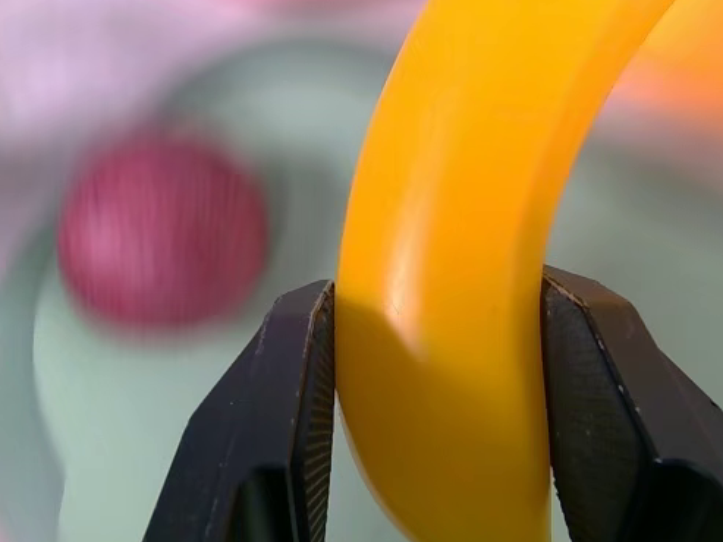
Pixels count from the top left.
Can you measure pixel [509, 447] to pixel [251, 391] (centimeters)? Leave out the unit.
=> 3.6
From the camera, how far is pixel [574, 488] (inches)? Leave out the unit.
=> 2.9
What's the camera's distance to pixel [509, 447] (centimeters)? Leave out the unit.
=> 8.0
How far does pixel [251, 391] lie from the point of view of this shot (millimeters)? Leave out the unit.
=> 68
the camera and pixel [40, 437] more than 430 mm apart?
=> No.
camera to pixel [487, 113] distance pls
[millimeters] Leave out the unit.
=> 79
